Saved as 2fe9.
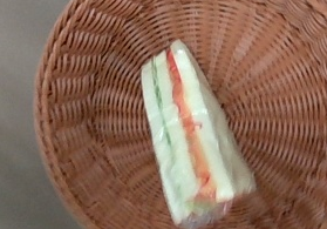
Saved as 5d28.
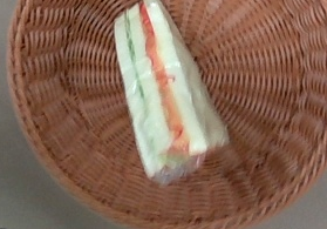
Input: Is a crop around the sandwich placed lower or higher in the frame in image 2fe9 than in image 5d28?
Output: lower
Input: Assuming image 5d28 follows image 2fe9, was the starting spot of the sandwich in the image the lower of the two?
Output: yes
